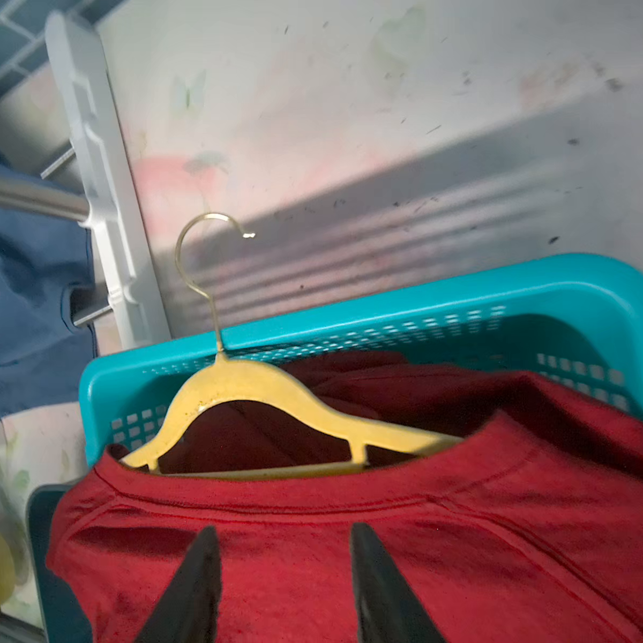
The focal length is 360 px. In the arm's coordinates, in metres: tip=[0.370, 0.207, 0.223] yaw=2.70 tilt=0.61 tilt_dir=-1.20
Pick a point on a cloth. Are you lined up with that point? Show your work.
Cloth: pixel (558, 530)
Spot straight below the gripper: (367, 431)
Offset right in the picture ≈ 0.078 m
Offset up in the picture ≈ -0.027 m
Picture right, in the arm's axes = (cos(yaw), sin(yaw)) = (cos(2.70), sin(2.70)) = (-0.904, 0.427)
Picture up, in the arm's axes = (-sin(yaw), cos(yaw)) = (-0.427, -0.904)
Move = offset right × picture right + offset up × picture up = 0.078 × (-0.904, 0.427) + (-0.027) × (-0.427, -0.904) = (-0.059, 0.058) m
Target = tip + move = (0.370, 0.207) + (-0.059, 0.058) = (0.311, 0.265) m
Length of the move = √((-0.059)² + 0.058²) = 0.083 m
Lined up (within 0.02 m)? 0.083 ≥ 0.02, so no
